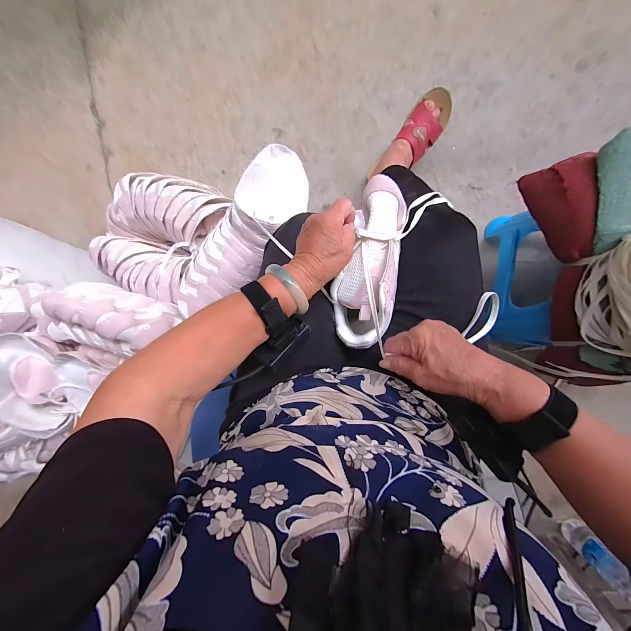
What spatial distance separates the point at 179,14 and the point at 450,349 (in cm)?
112.4

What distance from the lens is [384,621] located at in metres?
0.140

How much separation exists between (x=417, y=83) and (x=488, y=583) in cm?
92.9

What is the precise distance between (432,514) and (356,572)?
2.71 inches

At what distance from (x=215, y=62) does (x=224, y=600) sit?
1.062m

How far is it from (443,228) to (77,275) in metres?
1.021

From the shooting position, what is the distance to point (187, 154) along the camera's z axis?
76.5cm

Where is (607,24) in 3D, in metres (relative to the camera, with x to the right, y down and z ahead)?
(0.687, -0.686, 0.633)

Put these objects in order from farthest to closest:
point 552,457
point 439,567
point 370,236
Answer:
point 370,236 > point 552,457 > point 439,567

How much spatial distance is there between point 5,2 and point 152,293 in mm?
1063

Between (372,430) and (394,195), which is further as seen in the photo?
(394,195)

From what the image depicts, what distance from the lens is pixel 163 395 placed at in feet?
0.745

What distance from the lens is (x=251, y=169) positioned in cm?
51.0

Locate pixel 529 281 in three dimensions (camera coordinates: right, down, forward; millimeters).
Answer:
(547, -87, 688)

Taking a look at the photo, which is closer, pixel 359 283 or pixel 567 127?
pixel 359 283

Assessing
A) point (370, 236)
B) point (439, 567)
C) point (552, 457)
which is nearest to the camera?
point (439, 567)

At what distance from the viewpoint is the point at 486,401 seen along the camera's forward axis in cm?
23.7

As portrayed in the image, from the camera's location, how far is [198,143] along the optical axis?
757mm

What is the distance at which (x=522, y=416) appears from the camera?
21.8cm

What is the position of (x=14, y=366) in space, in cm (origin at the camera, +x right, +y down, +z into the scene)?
(-60.4, 10.3, 53.9)

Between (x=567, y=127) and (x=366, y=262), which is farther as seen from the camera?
(x=567, y=127)

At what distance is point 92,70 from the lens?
77.9cm

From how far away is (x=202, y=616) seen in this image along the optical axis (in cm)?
12.5
